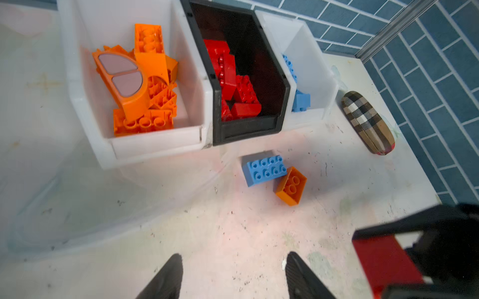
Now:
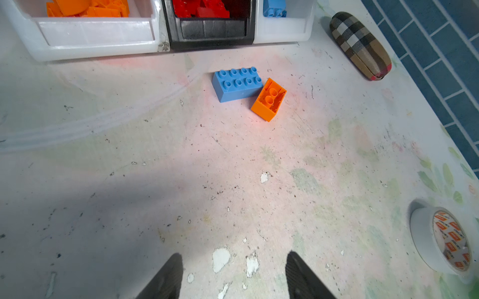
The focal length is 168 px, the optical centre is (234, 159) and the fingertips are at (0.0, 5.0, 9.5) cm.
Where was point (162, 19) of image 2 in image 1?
[211, 127]
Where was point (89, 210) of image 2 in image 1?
out of view
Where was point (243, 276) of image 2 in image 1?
out of view
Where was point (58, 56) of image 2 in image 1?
[121, 164]
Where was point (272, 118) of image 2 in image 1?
[293, 205]
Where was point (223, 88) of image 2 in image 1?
[253, 179]
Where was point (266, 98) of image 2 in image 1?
[289, 187]
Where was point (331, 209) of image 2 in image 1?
[342, 294]
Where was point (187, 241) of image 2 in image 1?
out of view
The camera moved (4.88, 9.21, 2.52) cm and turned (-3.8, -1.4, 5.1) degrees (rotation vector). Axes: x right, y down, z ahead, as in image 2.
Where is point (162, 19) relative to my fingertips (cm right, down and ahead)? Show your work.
Match in image 1: (211, 127)
Lens distortion: small
Corrected for the turn = (211, 127) rotated by (3.8, 1.4, -5.1) degrees = (212, 117)
Shift in y = 117 − 19 = 98 px
Pixels from centre = 117 − 159 = -42 px
Depth = (focal length × move down − pixels from centre × move ahead) / shift = (168 × 9.21 − (-42) × 2.52) / 98 = (1547.28 − (-105.84)) / 98 = 1653.12 / 98 = 16.9 cm
Right of the camera ≈ -7.2 cm
Down from the camera ≈ -13.3 cm
Offset = (right, down, depth) − fingertips = (-7.2, -13.3, 16.9) − (0.0, 5.0, 9.5) = (-7.2, -18.3, 7.4) cm
Between the fingers? no
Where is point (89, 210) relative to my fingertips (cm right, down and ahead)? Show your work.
Match in image 1: out of view, so can't triangulate
Depth by eye ≈ 14.8 cm
Right of the camera ≈ -12.7 cm
Down from the camera ≈ 4.1 cm
Offset = (right, down, depth) − fingertips = (-12.7, 4.1, 14.8) − (0.0, 5.0, 9.5) = (-12.7, -0.9, 5.3) cm
Between the fingers? no
